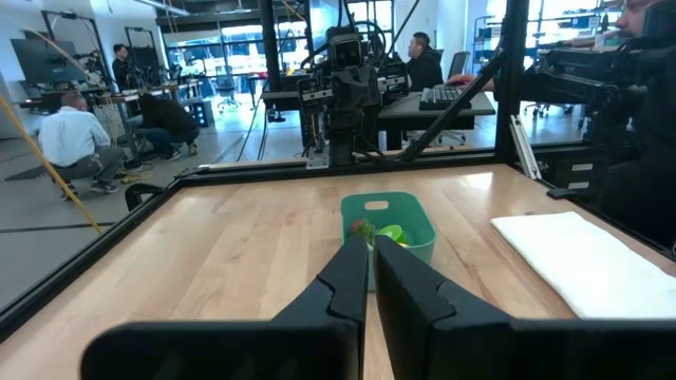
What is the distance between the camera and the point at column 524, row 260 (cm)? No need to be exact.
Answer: 40
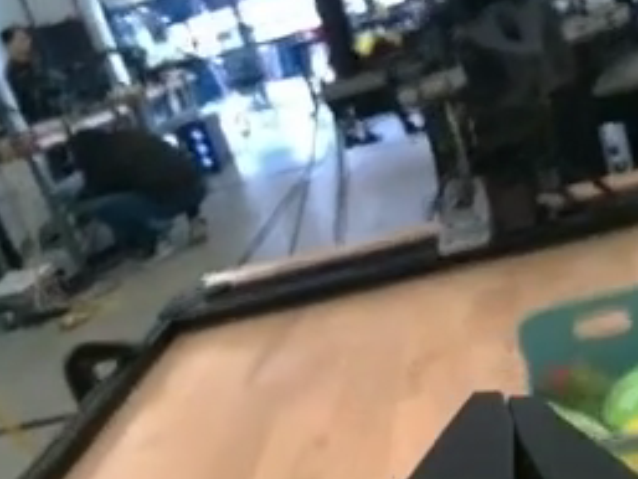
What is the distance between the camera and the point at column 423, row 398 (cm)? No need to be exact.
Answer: 54
